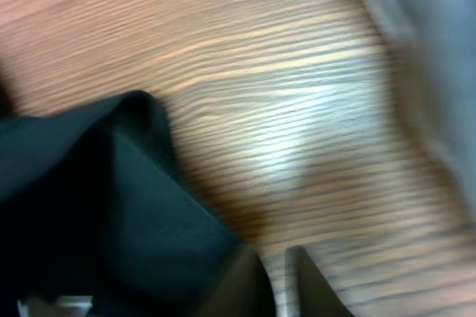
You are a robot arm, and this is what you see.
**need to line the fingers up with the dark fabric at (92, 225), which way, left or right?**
Left.

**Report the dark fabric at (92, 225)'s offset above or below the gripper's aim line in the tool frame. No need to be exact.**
50 millimetres down.

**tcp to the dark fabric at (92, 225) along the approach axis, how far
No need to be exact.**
78 millimetres.

